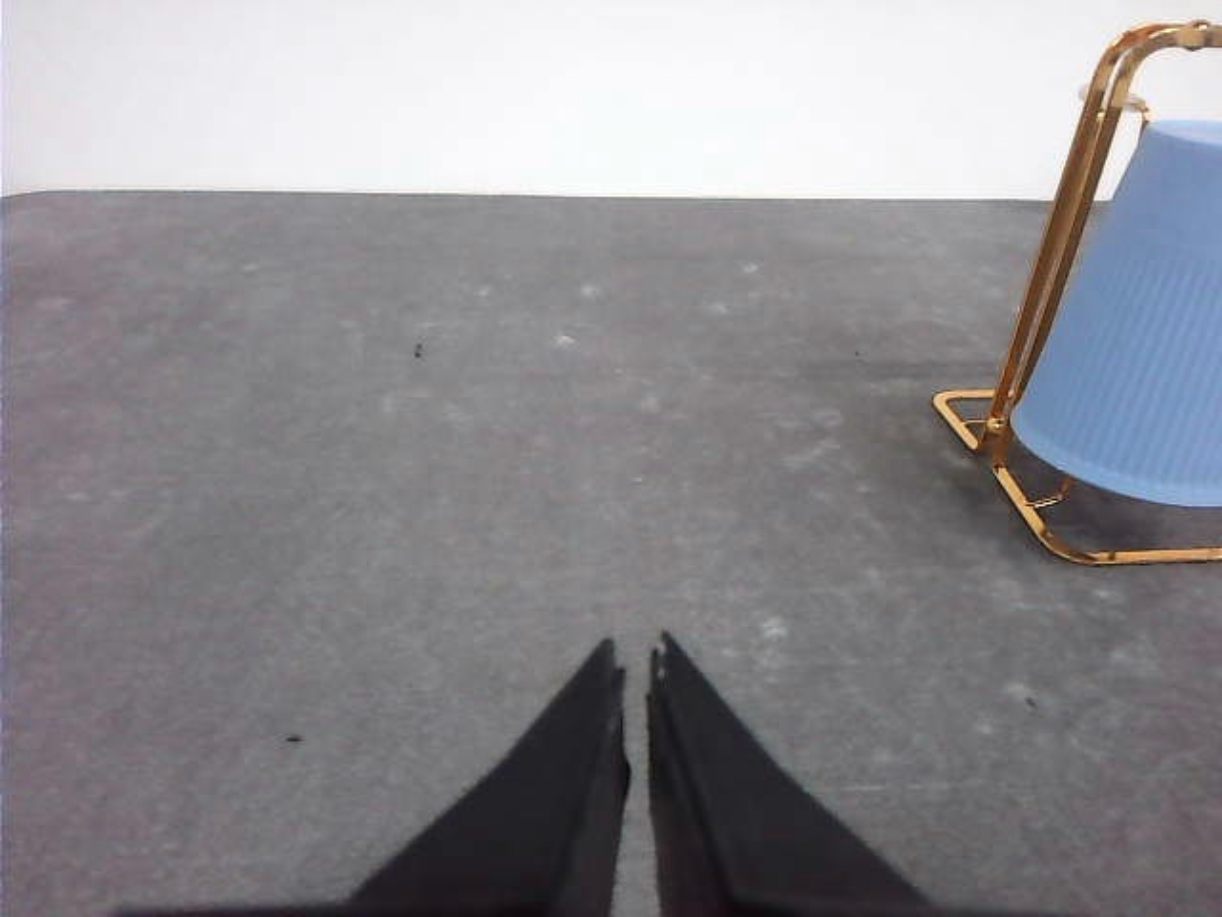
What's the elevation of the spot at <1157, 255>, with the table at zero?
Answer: ~11.8 cm
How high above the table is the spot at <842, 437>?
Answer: ~0.0 cm
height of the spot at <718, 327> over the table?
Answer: ~0.0 cm
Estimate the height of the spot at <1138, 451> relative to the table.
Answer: ~5.8 cm
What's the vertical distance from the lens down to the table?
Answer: ~20.5 cm
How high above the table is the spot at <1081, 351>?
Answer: ~8.1 cm
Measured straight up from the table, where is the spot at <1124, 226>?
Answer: ~12.2 cm
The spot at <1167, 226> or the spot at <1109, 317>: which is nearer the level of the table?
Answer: the spot at <1109, 317>
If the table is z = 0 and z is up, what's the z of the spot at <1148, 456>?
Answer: ~5.7 cm
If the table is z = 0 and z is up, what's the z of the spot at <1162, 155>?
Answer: ~14.5 cm
